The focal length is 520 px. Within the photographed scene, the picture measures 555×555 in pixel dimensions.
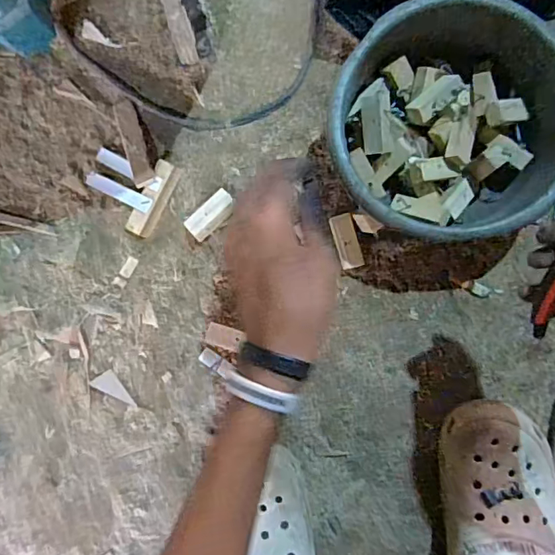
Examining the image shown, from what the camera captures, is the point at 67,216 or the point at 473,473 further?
the point at 67,216

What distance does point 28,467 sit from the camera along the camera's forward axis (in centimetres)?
51.3

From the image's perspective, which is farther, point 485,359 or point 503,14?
point 485,359

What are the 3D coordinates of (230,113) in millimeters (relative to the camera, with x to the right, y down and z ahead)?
(-47, -164, 520)

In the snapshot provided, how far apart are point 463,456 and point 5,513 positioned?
440 mm

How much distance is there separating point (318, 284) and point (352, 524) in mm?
279

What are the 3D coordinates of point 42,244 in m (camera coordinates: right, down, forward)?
(-0.237, -0.034, 0.522)

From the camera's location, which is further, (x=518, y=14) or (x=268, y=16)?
(x=268, y=16)

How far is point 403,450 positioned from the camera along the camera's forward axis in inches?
19.40

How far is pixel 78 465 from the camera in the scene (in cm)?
51.1

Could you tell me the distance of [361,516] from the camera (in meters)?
0.50

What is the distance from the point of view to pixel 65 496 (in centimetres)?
50.8

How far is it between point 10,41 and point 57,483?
40.7cm

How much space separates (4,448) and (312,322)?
0.37 m

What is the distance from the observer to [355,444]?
498 millimetres

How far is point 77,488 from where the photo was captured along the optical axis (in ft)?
1.67

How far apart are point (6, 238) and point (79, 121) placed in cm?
13.8

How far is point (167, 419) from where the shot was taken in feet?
1.68

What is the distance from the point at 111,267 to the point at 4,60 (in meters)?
0.24

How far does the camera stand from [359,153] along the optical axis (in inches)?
18.97

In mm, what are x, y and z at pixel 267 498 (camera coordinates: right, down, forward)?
(-9, 196, 460)
